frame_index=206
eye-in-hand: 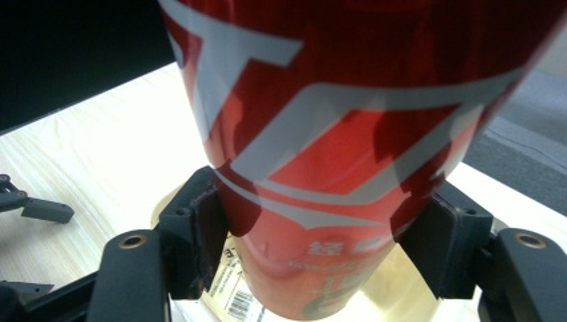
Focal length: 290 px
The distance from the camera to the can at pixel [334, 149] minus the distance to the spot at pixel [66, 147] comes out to -33.4 cm.
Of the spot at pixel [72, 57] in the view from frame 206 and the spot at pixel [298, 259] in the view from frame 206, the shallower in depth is the spot at pixel [298, 259] in the view from frame 206.
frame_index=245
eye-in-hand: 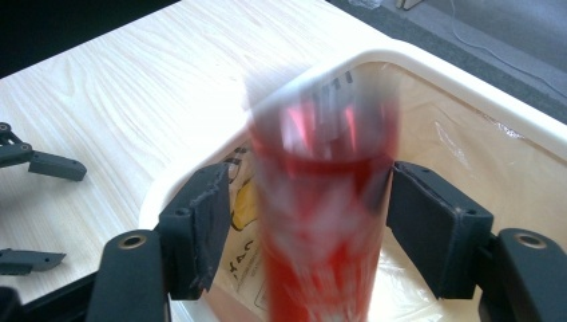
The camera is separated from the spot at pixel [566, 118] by 112.3 cm.
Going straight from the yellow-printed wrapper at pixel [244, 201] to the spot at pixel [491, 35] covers 168.4 cm.
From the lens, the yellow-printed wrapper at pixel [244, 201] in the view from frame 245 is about 17.2 cm away.
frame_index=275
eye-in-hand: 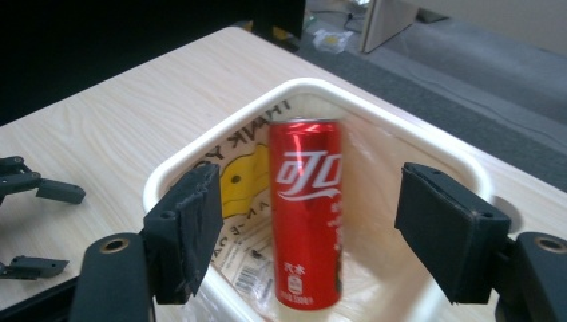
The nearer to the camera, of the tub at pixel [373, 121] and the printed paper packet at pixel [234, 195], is the tub.
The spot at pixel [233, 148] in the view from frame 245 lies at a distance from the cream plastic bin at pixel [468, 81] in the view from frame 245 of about 11.6 cm.
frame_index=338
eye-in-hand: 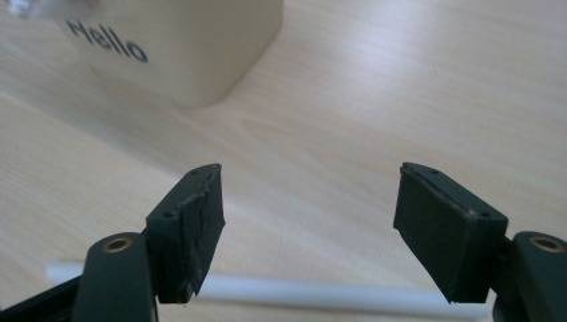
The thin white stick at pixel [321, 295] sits 15.7 cm from the camera.
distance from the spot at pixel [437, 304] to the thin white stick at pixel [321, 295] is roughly 6.2 cm
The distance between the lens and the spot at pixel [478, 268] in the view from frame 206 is 6.9 cm.
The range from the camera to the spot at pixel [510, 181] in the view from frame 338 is 19.2 cm.
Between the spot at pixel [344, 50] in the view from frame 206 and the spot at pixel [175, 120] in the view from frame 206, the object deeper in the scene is the spot at pixel [175, 120] in the view from frame 206.
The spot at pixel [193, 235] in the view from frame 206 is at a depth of 7.0 cm.
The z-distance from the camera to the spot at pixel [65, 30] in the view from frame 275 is 76.2 cm.
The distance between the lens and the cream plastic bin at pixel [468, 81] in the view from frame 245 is 13.8 cm.
